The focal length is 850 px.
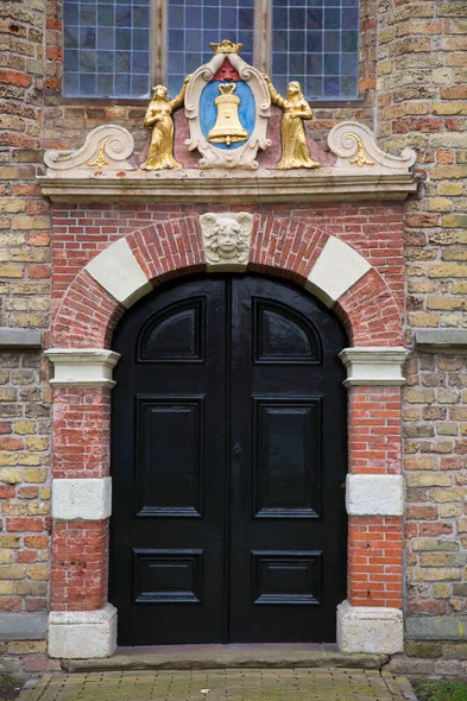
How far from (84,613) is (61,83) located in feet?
14.4

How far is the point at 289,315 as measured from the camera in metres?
7.18

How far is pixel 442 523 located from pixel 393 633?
0.94 metres

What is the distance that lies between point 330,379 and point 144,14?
139 inches

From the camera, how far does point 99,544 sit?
22.1 ft

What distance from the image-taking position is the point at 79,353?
22.1ft

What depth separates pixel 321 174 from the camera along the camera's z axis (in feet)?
22.4

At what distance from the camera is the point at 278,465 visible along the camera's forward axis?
7.08 m

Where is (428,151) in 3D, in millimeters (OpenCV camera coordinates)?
(1585, -1619, 6951)

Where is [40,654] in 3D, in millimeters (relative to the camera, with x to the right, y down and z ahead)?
(-1518, 2395, 6727)

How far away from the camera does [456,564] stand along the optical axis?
22.2 ft

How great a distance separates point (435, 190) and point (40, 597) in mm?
4555

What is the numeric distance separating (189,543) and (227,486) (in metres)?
0.57

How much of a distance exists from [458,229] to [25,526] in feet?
13.8

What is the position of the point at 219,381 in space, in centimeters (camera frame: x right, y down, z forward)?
(-12, 26, 710)

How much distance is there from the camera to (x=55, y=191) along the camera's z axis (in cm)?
686

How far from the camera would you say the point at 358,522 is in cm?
674

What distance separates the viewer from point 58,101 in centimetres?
722
